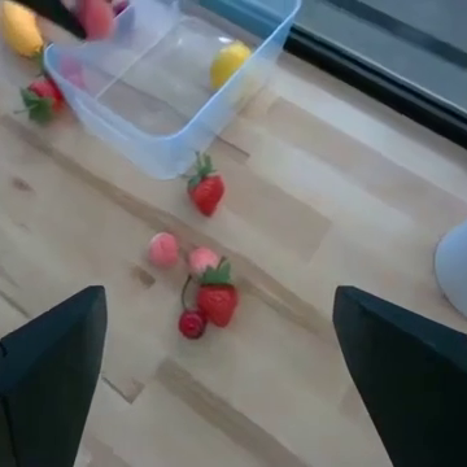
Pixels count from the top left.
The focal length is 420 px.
Where is the tupperware relative to my fingertips, in my own frame? Left: 0.074 m, up: 0.054 m, forward: 0.355 m
How far to the side of the end effector does the banana lie? Left: 0.176 m
State the distance between the gripper fingertips and the yellow lemon at (225,62). 0.325 m
